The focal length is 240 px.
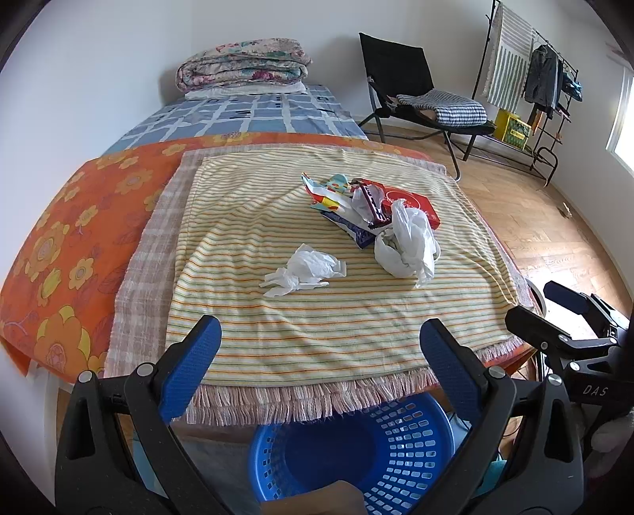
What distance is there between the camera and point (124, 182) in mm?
421

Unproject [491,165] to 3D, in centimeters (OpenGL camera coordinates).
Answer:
(148.3, 72.2, -161.9)

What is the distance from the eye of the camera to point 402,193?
39.6cm

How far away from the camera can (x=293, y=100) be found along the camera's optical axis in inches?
39.78

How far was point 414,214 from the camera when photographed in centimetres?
31.3

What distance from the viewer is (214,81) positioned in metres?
0.991

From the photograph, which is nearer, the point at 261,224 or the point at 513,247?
the point at 261,224

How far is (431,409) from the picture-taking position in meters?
0.244

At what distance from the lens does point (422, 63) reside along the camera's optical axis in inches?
50.11

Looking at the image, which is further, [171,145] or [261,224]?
[171,145]

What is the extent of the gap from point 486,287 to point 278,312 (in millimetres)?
313

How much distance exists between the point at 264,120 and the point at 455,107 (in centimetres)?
93.6

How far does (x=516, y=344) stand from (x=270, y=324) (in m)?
0.358

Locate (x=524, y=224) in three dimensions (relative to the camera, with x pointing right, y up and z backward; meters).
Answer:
(1.247, 0.152, -1.080)

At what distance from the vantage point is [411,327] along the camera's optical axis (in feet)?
0.861

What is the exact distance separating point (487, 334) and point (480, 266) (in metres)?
0.125

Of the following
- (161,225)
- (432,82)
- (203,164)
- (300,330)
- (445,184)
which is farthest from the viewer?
(432,82)

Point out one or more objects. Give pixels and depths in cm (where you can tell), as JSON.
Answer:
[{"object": "white plastic bag", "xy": [408, 246], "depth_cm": 27.9}, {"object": "blue perforated basket", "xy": [357, 452], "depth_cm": 35.9}, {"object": "crumpled white tissue", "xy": [305, 269], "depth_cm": 26.0}, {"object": "red flat box", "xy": [412, 202]}, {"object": "black folding chair", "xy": [400, 75], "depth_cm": 126.2}, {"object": "orange flowered cloth", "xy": [71, 246]}]
